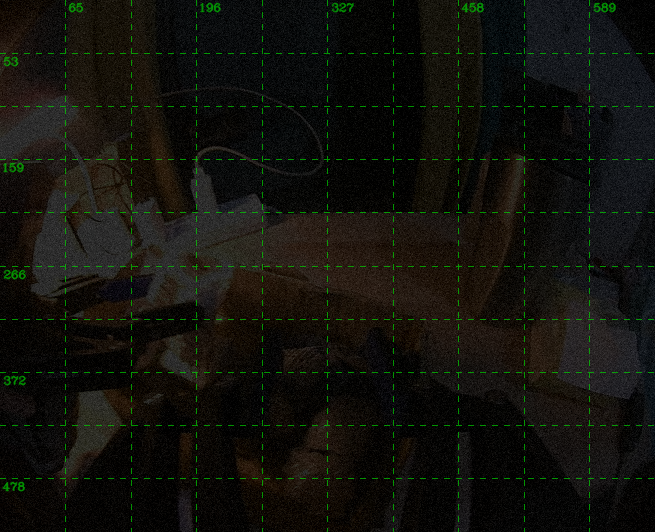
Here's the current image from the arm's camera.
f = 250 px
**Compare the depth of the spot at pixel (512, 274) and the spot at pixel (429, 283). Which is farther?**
the spot at pixel (429, 283)

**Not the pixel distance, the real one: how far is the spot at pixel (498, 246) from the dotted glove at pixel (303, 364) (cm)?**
about 16.2 centimetres

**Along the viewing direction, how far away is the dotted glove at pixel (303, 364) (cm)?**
about 14.3 centimetres

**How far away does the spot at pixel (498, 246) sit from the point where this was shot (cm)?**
about 15.6 centimetres

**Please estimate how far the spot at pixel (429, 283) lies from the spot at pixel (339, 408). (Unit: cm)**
about 17.6 centimetres

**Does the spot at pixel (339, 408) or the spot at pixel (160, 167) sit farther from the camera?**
the spot at pixel (160, 167)

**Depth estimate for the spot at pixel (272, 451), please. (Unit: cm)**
about 13.1 centimetres

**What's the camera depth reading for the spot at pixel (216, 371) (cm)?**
about 16.1 centimetres

